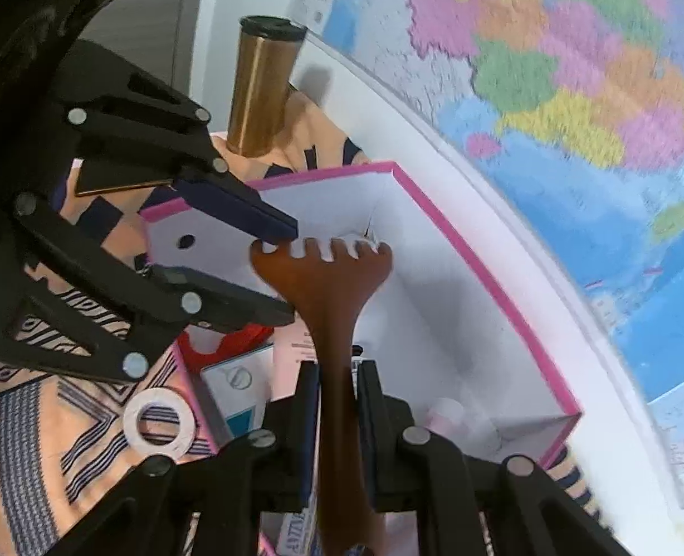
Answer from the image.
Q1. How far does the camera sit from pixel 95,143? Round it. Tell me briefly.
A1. Along the camera's viewing axis, pixel 95,143 is 9 cm out.

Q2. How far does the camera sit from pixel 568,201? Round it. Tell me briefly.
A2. Along the camera's viewing axis, pixel 568,201 is 23 cm out.

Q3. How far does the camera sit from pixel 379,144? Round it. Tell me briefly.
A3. Along the camera's viewing axis, pixel 379,144 is 41 cm out.

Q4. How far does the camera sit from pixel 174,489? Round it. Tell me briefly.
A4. Along the camera's viewing axis, pixel 174,489 is 6 cm out.

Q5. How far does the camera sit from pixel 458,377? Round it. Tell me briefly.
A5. Along the camera's viewing axis, pixel 458,377 is 32 cm out.

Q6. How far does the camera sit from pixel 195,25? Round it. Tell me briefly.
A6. Along the camera's viewing axis, pixel 195,25 is 96 cm out.

